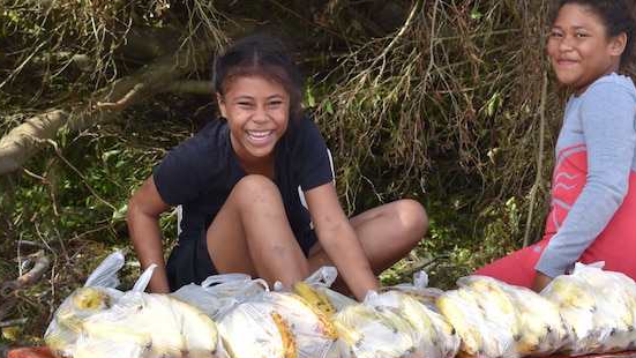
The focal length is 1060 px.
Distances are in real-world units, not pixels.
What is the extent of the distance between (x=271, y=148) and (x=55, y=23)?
9.31ft

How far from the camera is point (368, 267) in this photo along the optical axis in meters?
2.73

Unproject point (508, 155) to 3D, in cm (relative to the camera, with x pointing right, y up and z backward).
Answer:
(74, 9, -407)

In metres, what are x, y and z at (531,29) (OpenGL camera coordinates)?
(0.75, 0.52, -3.70)

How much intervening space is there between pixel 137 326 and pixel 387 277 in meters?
3.14

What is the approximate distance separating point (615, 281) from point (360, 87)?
230 centimetres

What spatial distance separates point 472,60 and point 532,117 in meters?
0.33

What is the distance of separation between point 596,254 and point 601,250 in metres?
0.02

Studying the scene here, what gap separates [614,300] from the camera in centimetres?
231

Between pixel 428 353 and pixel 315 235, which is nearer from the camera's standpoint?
pixel 428 353

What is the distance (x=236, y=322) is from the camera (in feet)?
6.87

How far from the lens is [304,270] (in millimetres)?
2675

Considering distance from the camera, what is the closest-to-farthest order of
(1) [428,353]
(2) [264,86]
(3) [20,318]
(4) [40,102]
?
1. (1) [428,353]
2. (2) [264,86]
3. (3) [20,318]
4. (4) [40,102]

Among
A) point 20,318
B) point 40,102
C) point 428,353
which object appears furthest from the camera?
point 40,102

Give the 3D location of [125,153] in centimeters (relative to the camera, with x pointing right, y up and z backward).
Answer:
(-101, 14, -561)

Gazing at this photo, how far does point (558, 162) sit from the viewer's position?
2.83 m

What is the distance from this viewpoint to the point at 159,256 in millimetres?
2944

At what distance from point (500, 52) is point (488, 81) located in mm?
216

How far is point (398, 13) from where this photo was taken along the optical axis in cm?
556

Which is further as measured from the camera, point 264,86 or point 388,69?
point 388,69

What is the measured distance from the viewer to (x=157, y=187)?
294 centimetres

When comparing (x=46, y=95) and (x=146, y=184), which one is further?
(x=46, y=95)

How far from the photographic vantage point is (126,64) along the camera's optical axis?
5783 millimetres
